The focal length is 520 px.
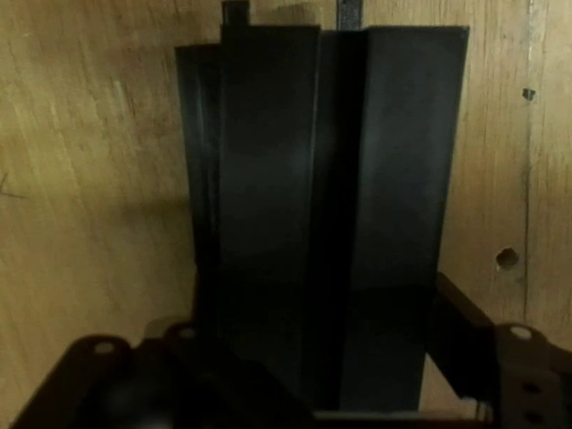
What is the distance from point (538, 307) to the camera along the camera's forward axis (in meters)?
0.246

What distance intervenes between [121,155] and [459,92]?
0.401 ft

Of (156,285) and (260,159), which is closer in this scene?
(260,159)

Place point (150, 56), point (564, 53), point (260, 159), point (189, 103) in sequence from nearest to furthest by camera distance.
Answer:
1. point (260, 159)
2. point (189, 103)
3. point (150, 56)
4. point (564, 53)

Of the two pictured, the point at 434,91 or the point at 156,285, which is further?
the point at 156,285

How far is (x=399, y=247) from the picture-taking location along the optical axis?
0.500 ft

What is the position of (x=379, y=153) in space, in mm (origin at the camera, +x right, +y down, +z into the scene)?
(25, -16, 144)

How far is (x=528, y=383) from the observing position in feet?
0.329

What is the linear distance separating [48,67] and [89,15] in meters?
0.024

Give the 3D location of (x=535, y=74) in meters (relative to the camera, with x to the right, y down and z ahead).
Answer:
(0.095, -0.054, 0.214)

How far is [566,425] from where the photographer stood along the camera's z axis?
89 mm

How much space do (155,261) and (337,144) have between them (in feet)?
0.329

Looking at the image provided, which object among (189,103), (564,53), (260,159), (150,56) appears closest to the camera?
(260,159)

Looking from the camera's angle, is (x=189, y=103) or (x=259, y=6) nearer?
(x=189, y=103)

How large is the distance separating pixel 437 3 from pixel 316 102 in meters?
0.089

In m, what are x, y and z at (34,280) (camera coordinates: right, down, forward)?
(-0.105, 0.028, 0.206)

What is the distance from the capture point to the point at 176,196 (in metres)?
0.205

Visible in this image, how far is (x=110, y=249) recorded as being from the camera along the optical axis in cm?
20.7

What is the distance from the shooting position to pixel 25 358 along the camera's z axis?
0.706ft

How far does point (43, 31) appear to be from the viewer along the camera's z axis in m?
0.180

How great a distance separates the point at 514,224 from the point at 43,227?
0.646ft

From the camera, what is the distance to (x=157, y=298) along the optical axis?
21.7 centimetres

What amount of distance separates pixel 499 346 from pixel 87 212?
15.4cm
